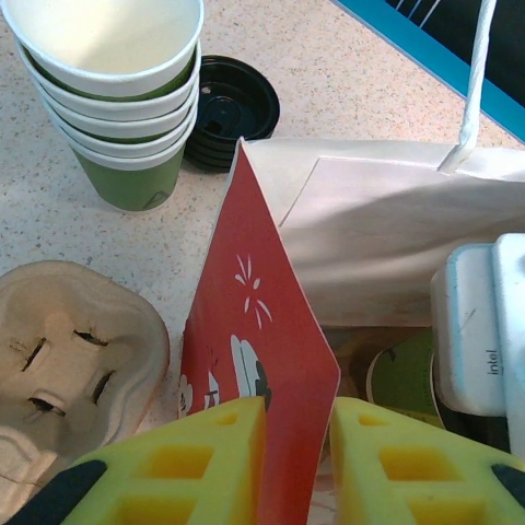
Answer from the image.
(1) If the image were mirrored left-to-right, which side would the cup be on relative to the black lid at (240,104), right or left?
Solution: Right
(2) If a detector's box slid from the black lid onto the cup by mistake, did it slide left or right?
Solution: Left
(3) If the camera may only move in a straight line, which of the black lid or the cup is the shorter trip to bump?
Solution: The cup
